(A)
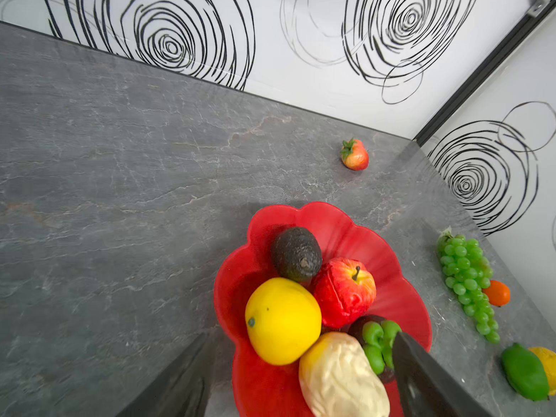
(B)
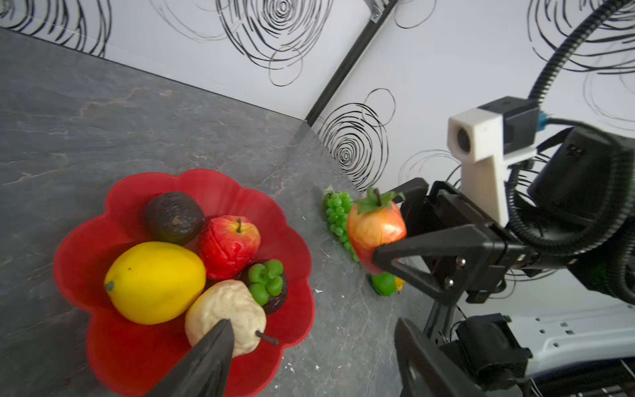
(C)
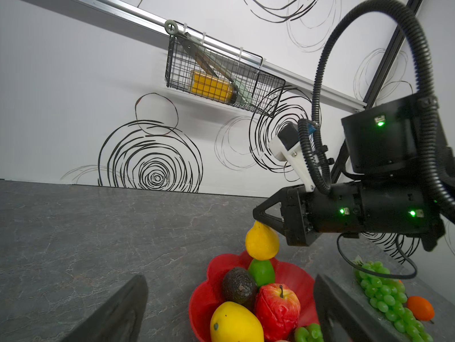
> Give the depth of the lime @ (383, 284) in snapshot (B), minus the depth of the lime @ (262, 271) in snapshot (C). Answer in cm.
11.1
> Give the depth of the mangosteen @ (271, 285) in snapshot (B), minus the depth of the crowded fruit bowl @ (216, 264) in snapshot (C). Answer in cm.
-9.5
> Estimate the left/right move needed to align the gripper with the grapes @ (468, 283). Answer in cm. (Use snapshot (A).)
28.1 right
